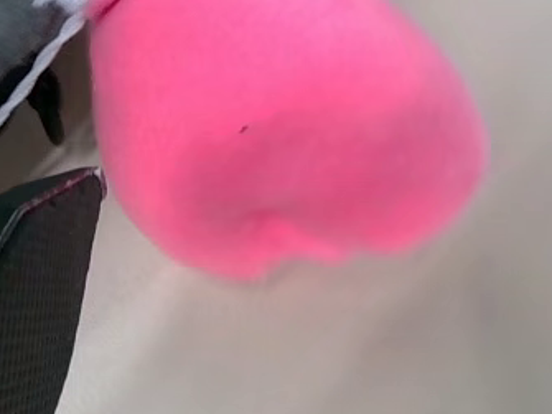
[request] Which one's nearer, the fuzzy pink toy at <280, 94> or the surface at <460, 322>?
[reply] Out of the fuzzy pink toy at <280, 94> and the surface at <460, 322>, closest to the camera is the fuzzy pink toy at <280, 94>.
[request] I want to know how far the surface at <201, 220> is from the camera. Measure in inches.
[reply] The z-distance from the camera to the surface at <201, 220> is 4.9 in.
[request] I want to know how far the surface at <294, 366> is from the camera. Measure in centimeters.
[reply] The distance between the lens and the surface at <294, 366> is 15.7 cm.
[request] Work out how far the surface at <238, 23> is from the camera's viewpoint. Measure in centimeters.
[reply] The surface at <238, 23> is at a depth of 11.6 cm.
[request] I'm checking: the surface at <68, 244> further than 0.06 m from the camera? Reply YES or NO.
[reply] YES
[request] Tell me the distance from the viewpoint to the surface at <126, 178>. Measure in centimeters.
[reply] The distance between the lens and the surface at <126, 178> is 12.4 cm.
